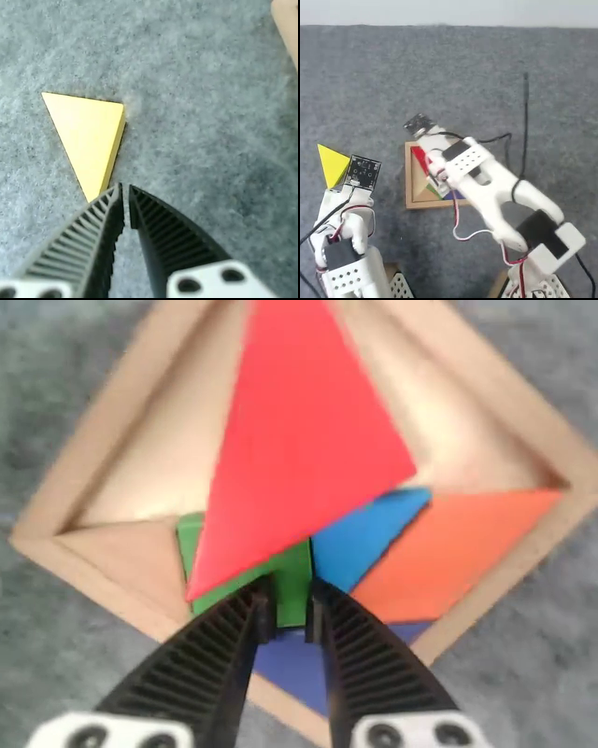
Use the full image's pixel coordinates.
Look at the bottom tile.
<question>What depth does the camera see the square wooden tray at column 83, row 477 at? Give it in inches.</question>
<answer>4.6</answer>
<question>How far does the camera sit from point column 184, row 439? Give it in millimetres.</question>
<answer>118</answer>
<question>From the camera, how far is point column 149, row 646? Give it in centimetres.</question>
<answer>13.7</answer>
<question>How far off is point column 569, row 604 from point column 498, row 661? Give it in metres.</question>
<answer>0.029</answer>
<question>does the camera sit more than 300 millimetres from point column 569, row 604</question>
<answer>no</answer>
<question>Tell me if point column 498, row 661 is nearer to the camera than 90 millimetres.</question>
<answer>no</answer>
